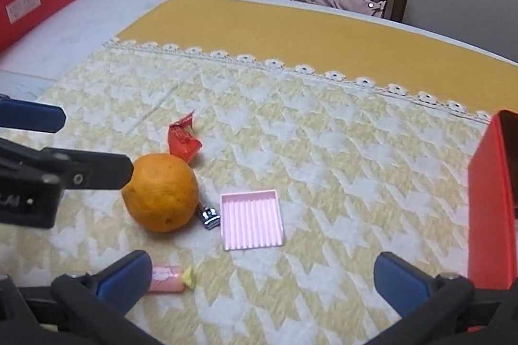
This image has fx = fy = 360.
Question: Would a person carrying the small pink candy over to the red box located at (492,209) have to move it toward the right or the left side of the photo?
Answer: right

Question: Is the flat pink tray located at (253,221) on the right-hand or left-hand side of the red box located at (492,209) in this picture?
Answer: left

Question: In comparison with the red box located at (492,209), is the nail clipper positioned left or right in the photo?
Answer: left

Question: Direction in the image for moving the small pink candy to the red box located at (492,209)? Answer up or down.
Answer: up

